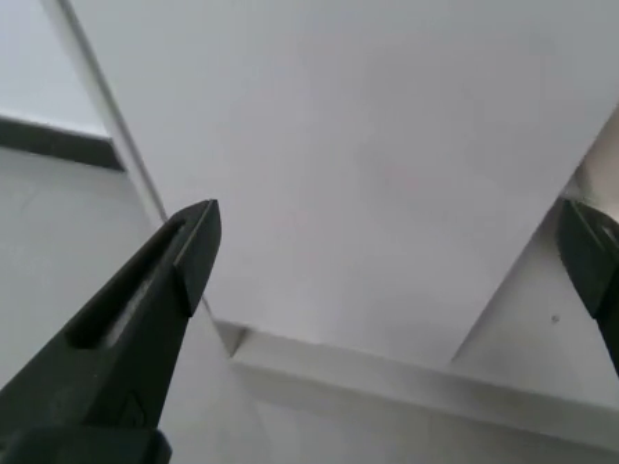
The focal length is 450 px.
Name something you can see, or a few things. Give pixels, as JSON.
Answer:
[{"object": "door", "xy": [377, 141]}]

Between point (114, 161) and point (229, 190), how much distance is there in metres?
0.41

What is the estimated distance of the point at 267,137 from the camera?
0.28 metres

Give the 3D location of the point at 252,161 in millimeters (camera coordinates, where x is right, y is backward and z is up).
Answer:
(-36, -305, 46)

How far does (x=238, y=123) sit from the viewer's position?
28.1cm

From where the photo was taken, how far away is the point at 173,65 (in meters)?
0.26

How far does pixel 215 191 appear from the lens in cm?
33.7

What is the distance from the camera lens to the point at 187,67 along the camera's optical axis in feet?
0.85

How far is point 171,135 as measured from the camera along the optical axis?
30.3cm

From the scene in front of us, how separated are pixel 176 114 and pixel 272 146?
6.0 centimetres

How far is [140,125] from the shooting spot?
11.90 inches

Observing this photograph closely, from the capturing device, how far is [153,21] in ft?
0.79

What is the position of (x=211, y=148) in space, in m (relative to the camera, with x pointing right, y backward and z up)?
(-0.063, -0.304, 0.054)
